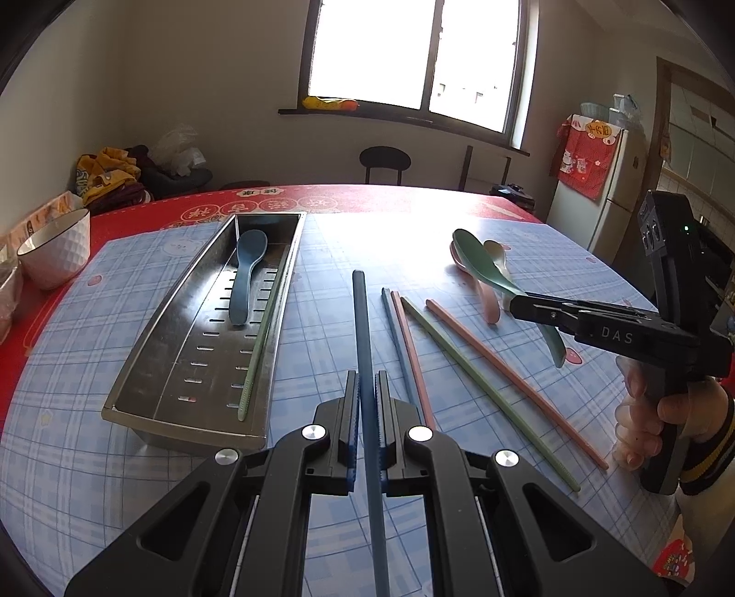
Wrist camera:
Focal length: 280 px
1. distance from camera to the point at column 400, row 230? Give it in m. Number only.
0.42
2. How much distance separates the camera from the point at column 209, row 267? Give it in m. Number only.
0.24
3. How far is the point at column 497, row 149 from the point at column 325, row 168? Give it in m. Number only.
1.07
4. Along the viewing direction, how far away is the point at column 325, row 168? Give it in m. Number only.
1.22
